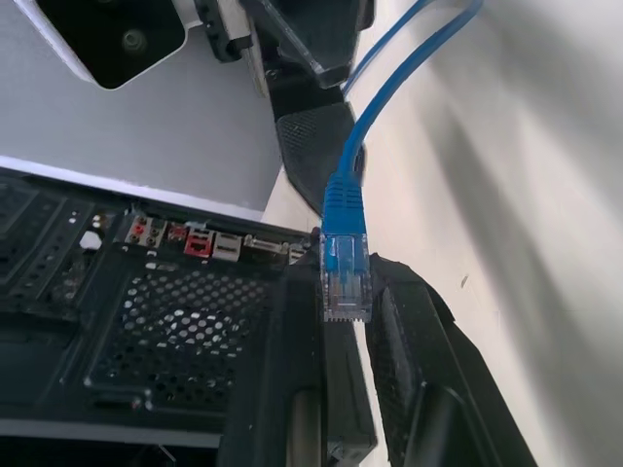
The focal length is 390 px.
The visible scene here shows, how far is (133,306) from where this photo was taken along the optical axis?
25.9 cm

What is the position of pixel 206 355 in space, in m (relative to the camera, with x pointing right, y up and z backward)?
(-0.068, -0.079, -0.249)

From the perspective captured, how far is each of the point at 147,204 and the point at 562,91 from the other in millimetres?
296

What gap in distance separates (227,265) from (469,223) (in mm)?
191

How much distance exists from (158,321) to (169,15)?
189 millimetres

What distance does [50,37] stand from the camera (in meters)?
0.116

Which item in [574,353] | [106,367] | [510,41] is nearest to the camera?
[574,353]

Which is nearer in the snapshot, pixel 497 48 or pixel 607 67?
pixel 607 67

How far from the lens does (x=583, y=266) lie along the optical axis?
0.123 metres

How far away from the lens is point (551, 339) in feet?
0.419

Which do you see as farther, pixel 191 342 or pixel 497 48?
pixel 191 342

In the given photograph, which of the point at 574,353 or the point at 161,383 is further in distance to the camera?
the point at 161,383

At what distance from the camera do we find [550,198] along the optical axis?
0.141 meters

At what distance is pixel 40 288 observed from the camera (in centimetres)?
24.8

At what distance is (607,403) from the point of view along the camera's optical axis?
10.8cm

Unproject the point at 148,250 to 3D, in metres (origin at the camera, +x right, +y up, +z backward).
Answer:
(-0.125, -0.012, -0.293)

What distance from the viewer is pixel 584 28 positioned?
14.5 centimetres

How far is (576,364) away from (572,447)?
24 millimetres

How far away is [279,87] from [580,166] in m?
0.110

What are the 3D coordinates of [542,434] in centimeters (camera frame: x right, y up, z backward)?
(7.5, -6.5, -12.3)

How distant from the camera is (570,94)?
0.143m

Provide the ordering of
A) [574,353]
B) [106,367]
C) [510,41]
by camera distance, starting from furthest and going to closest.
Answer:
[106,367], [510,41], [574,353]

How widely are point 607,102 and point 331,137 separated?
0.312 ft
